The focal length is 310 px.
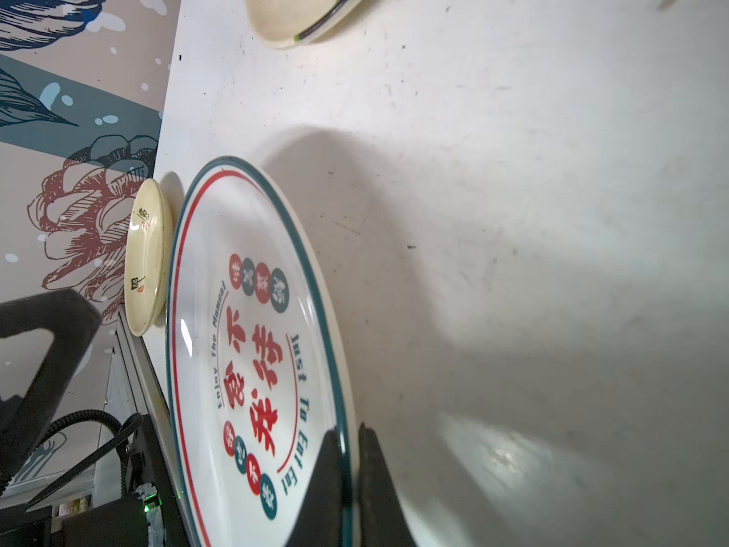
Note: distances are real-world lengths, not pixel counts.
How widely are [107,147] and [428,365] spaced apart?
49.1cm

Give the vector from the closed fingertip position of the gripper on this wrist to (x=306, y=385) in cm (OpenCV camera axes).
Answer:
(-1.9, -0.8, 2.6)

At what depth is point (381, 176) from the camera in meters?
0.118

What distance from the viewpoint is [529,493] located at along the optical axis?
0.270 feet

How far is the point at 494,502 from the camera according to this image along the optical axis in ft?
0.289

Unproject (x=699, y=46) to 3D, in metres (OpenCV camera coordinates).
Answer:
(0.067, -0.042, 0.064)

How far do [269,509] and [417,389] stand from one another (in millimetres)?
104

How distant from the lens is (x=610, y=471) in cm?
7.2

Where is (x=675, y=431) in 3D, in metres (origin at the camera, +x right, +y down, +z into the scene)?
(0.062, 0.029, 0.065)

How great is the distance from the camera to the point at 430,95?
10.5 centimetres

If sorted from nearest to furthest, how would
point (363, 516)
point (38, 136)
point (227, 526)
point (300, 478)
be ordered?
point (363, 516) → point (300, 478) → point (227, 526) → point (38, 136)

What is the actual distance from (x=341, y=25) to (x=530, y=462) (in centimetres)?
17.0

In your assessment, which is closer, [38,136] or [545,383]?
[545,383]

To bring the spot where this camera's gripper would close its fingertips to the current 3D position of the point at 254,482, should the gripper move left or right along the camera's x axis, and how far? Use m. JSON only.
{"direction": "left", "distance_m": 0.052}

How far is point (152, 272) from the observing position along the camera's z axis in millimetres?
344

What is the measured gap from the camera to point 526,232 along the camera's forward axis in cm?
8.3

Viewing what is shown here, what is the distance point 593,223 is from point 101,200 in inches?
20.93

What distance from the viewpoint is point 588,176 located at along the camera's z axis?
7.5cm

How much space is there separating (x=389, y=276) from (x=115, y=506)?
30.9cm

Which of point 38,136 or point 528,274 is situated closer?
point 528,274

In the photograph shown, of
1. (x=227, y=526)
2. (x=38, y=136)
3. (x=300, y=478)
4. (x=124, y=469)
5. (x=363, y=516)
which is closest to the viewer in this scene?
(x=363, y=516)

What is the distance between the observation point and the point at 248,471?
0.160 m

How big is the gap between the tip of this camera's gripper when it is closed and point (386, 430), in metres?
0.021

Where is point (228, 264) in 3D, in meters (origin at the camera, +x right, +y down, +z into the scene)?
(-0.075, -0.005, 0.165)

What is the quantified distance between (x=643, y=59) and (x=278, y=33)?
0.459ft

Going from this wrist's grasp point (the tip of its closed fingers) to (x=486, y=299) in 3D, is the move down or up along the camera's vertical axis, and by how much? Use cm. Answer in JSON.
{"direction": "up", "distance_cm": 4.3}
